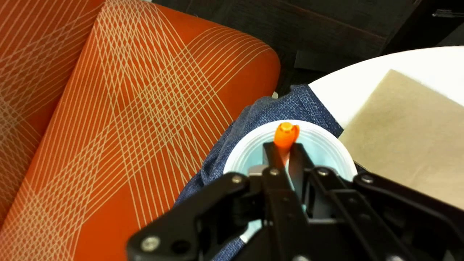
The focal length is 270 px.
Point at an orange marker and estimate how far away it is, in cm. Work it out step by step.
Location: (287, 131)
Endpoints: (274, 137), (291, 145)
Span in pixels = sqrt((291 - 274)^2 + (145 - 137)^2) = 19 px
Real span ≈ 1.2 cm
Depth = focal length * real span / span in pixels = 270 * 1.2 / 19 = 17.1 cm
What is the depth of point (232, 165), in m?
0.201
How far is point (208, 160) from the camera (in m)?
0.548
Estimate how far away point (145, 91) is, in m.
0.643
